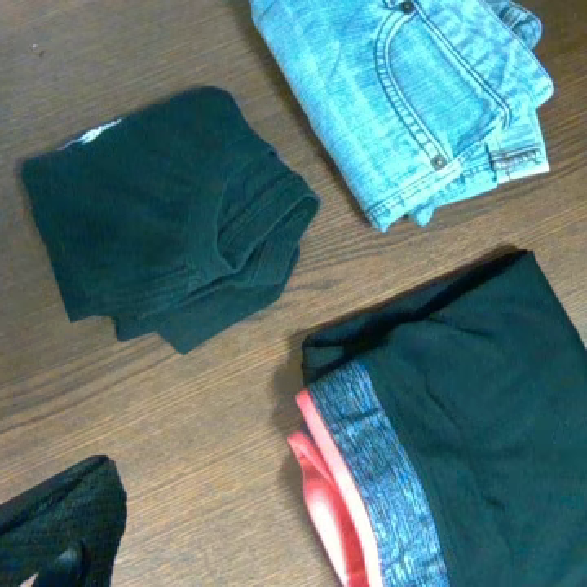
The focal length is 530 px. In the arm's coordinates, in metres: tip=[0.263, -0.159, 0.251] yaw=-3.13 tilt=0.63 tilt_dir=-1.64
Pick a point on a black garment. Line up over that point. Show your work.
Black garment: at (499, 405)
Where the gripper would land: (355, 424)
Offset right in the picture ≈ 0.091 m
Offset up in the picture ≈ 0.011 m
Picture right, in the arm's axes = (cos(yaw), sin(yaw)) = (cos(-3.13), sin(-3.13)) = (-1.000, -0.012)
Picture up, in the arm's axes = (-sin(yaw), cos(yaw)) = (0.012, -1.000)
Move = offset right × picture right + offset up × picture up = 0.091 × (-1.000, -0.012) + 0.011 × (0.012, -1.000) = (-0.091, -0.012) m
Target = tip + move = (0.263, -0.159) + (-0.091, -0.012) = (0.172, -0.171) m
Distance to move = √((-0.091)² + (-0.012)²) = 0.092 m
Lined up before the move (within 0.02 m)? 0.092 ≥ 0.02, so no
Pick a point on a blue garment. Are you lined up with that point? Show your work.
Blue garment: at (419, 80)
Where the gripper would land: (355, 424)
Offset right in the picture ≈ 0.041 m
Offset up in the picture ≈ 0.222 m
Picture right, in the arm's axes = (cos(yaw), sin(yaw)) = (cos(-3.13), sin(-3.13)) = (-1.000, -0.012)
Picture up, in the arm's axes = (-sin(yaw), cos(yaw)) = (0.012, -1.000)
Move = offset right × picture right + offset up × picture up = 0.041 × (-1.000, -0.012) + 0.222 × (0.012, -1.000) = (-0.038, -0.222) m
Target = tip + move = (0.263, -0.159) + (-0.038, -0.222) = (0.225, -0.381) m
Distance to move = √((-0.038)² + (-0.222)²) = 0.225 m
Lined up (within 0.02 m)? 0.225 ≥ 0.02, so no
